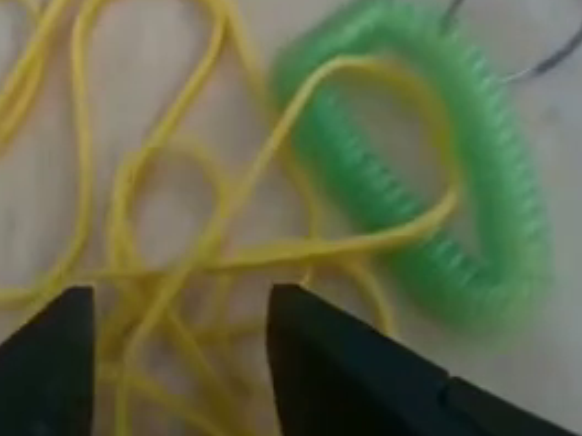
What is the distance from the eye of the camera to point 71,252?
124mm

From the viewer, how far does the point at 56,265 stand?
0.122 m

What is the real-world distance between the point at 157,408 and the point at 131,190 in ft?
0.128

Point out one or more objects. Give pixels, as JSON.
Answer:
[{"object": "green coiled elastic ring", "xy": [422, 164]}]

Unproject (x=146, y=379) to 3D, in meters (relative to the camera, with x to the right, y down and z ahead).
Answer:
(-0.024, 0.027, 0.119)

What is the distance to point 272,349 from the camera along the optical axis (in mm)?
105

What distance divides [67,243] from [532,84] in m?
0.091

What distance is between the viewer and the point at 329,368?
3.28 inches

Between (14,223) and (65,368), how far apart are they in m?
0.057

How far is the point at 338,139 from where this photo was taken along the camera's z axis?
0.418 feet

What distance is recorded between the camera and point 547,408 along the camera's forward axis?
0.128 metres

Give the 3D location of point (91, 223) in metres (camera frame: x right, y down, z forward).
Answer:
(-0.036, 0.001, 0.127)

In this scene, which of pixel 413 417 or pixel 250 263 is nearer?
pixel 413 417

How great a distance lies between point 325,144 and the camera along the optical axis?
12.8 centimetres

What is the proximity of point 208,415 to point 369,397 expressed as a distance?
5.0 centimetres

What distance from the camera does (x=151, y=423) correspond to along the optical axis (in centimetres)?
11.7
